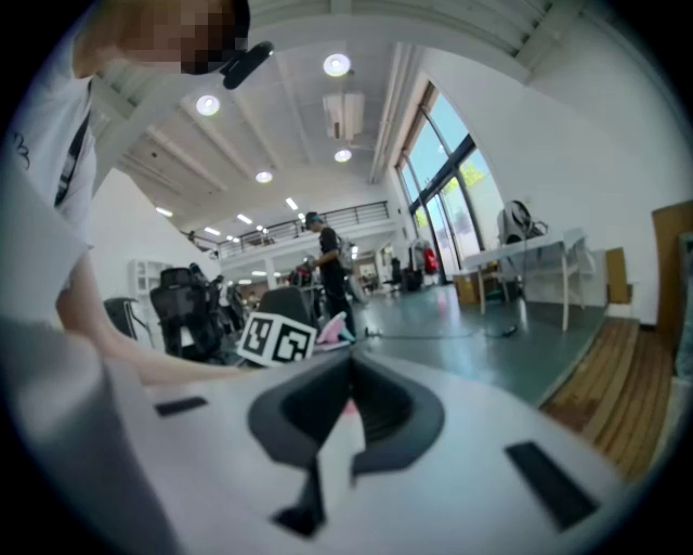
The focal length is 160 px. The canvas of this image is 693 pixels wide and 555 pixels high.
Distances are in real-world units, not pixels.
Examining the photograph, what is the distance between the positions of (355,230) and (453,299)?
13.954ft

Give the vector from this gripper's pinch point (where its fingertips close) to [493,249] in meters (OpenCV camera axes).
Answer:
(1.458, -0.275, 1.260)

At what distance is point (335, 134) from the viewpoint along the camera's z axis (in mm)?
3628

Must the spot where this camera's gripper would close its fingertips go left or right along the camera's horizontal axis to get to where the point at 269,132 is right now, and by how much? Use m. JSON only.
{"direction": "left", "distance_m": 2.693}

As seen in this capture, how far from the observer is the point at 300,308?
130.0cm

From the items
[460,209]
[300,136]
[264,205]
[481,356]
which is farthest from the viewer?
[264,205]

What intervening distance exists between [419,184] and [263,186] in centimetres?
591.4

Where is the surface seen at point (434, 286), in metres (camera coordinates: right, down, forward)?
(2.293, 0.423, 4.242)

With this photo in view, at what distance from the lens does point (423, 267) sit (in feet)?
13.641

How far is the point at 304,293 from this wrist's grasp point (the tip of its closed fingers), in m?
1.297

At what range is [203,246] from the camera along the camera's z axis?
5.500 meters

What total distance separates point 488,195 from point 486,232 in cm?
65.6

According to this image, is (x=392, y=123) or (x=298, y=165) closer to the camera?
(x=392, y=123)

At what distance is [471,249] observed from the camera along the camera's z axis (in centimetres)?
291.0

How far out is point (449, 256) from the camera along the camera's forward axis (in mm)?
3665

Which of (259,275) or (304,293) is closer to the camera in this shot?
(304,293)

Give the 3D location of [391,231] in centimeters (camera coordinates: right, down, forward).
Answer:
(154.0, -157.1, 620.1)

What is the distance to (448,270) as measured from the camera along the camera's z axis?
3839mm

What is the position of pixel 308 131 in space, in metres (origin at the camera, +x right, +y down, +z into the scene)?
(-1.468, -4.653, 4.358)

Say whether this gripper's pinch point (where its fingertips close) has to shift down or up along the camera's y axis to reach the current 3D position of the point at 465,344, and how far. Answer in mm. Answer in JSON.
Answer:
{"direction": "down", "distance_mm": 569}

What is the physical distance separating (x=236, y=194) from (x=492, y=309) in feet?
28.371

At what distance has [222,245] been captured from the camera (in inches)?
241.05

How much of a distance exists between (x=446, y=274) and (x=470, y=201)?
201.0 centimetres

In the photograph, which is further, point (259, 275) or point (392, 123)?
point (259, 275)

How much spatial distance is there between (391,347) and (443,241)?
3.340 m

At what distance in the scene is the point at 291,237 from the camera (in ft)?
20.735

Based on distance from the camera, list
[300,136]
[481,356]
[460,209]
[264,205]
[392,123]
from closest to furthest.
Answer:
[481,356]
[460,209]
[392,123]
[300,136]
[264,205]
